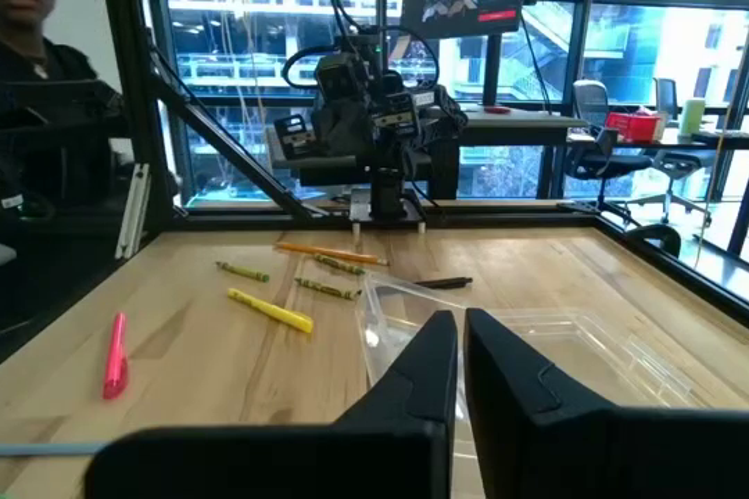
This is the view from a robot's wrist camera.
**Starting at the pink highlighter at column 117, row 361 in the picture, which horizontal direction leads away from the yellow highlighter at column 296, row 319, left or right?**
Left.

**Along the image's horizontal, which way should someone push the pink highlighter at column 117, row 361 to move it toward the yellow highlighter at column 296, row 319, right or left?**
Right.

